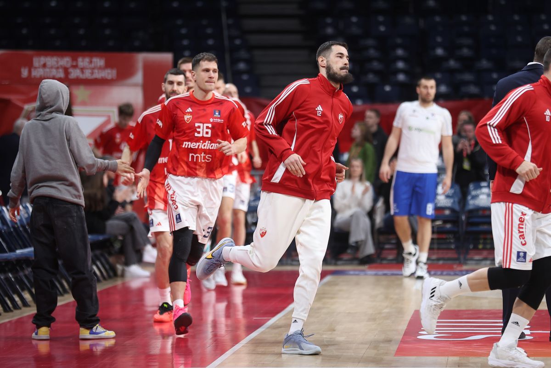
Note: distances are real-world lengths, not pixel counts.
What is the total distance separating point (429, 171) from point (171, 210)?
6585 mm

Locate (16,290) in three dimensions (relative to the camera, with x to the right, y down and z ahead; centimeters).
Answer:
(-247, 101, 1469)

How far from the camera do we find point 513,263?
884 centimetres

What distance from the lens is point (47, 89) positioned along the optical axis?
1117 cm

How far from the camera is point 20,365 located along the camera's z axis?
966cm

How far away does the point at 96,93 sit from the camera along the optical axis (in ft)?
79.7

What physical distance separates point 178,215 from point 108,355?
1771mm

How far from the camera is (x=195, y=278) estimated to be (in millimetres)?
18516

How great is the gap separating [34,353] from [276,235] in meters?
1.88

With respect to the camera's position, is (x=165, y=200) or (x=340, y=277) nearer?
(x=165, y=200)

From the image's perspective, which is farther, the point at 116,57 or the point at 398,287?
the point at 116,57

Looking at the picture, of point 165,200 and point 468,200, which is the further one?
point 468,200

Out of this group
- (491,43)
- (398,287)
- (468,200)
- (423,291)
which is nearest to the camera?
(423,291)

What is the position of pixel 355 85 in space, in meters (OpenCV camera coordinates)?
(1.60, -1.96, 30.77)

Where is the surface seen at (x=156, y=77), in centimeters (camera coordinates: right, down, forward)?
(-186, -166, 2414)

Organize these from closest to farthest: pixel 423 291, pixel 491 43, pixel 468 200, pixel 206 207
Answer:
pixel 423 291 < pixel 206 207 < pixel 468 200 < pixel 491 43

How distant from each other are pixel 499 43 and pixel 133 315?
63.9ft

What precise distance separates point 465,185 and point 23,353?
13.1 m

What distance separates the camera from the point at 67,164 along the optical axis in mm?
11133

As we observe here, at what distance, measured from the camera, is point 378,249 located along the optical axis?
71.2 ft

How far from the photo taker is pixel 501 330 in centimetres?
1115

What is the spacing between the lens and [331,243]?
21.8 metres

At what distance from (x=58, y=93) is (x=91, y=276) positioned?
1.36 meters
